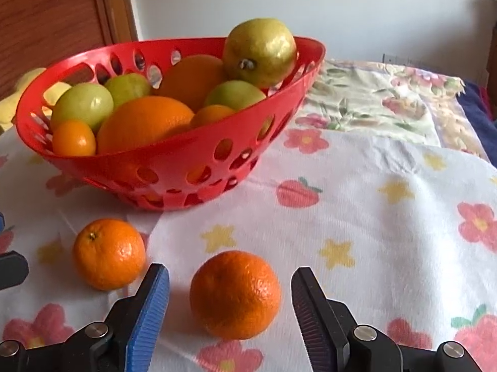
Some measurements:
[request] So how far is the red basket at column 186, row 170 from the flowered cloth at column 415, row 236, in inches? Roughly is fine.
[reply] 6 inches
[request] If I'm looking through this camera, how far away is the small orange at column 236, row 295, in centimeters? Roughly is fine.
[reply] 13 centimeters
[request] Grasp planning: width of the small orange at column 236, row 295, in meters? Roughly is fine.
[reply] 0.04 meters
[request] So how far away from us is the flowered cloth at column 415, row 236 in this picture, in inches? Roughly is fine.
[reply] 7 inches
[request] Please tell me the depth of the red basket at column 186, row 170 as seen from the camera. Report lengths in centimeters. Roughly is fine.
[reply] 16 centimeters
